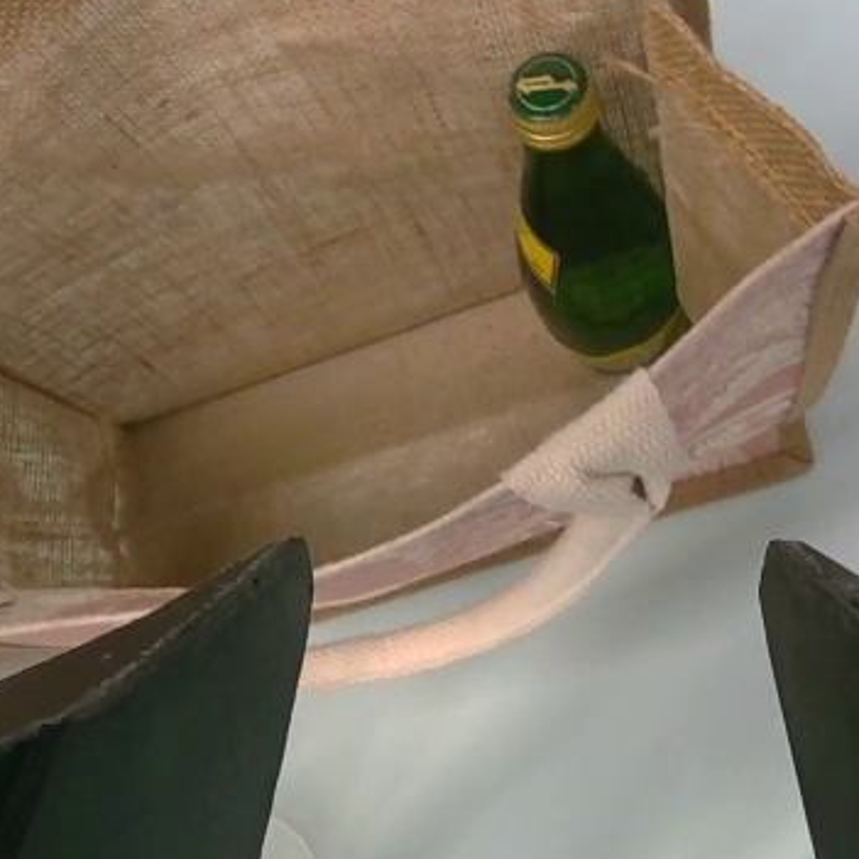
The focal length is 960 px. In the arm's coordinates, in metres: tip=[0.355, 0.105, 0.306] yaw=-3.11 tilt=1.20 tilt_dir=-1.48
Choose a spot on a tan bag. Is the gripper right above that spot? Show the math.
Tan bag: pixel (130, 223)
Going straight down, the gripper lands at: (650, 681)
Error right in the picture ≈ -0.193 m
Error up in the picture ≈ 0.173 m
Picture right, in the arm's axes = (cos(yaw), sin(yaw)) = (cos(-3.11), sin(-3.11)) = (-1.000, -0.032)
Picture up, in the arm's axes = (-sin(yaw), cos(yaw)) = (0.032, -1.000)
Move = error right × picture right + error up × picture up = -0.193 × (-1.000, -0.032) + 0.173 × (0.032, -1.000) = (0.199, -0.167) m
Goal = tip + move = (0.355, 0.105) + (0.199, -0.167) = (0.554, -0.062) m
Length of the move = √(0.199² + (-0.167)²) = 0.260 m
Lined up (within 0.02 m)? 0.260 ≥ 0.02, so no
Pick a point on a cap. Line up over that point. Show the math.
Cap: pixel (556, 101)
Going straight down, the gripper lands at: (650, 681)
Error right in the picture ≈ -0.011 m
Error up in the picture ≈ 0.162 m
Picture right, in the arm's axes = (cos(yaw), sin(yaw)) = (cos(-3.11), sin(-3.11)) = (-1.000, -0.032)
Picture up, in the arm's axes = (-sin(yaw), cos(yaw)) = (0.032, -1.000)
Move = error right × picture right + error up × picture up = -0.011 × (-1.000, -0.032) + 0.162 × (0.032, -1.000) = (0.016, -0.162) m
Goal = tip + move = (0.355, 0.105) + (0.016, -0.162) = (0.371, -0.057) m
Length of the move = √(0.016² + (-0.162)²) = 0.163 m
Lined up already (within 0.02 m)? 0.163 ≥ 0.02, so no
